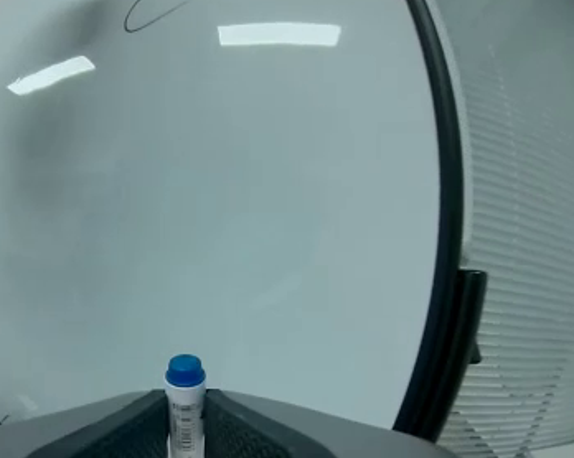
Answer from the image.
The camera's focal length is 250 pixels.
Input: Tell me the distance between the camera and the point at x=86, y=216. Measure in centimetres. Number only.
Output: 17.1
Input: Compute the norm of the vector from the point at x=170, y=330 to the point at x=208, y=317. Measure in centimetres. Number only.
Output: 3.4
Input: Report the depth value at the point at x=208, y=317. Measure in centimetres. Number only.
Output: 16.8
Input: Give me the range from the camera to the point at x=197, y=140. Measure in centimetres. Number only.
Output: 17.9
